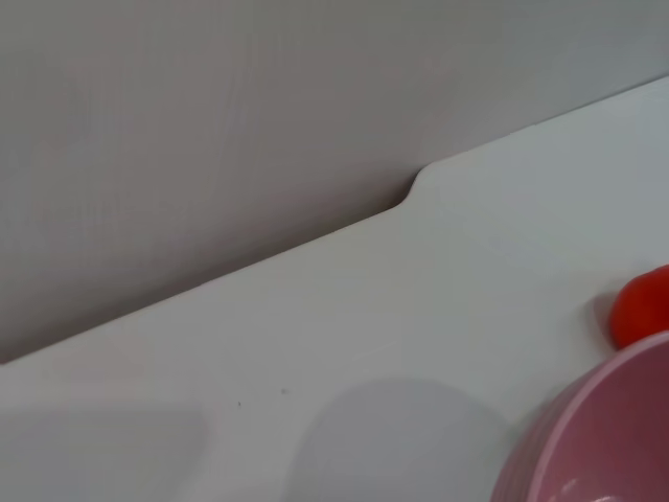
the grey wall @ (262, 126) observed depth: 33 cm.
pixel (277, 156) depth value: 36 cm.
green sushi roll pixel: Not in view.
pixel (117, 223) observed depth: 32 cm.
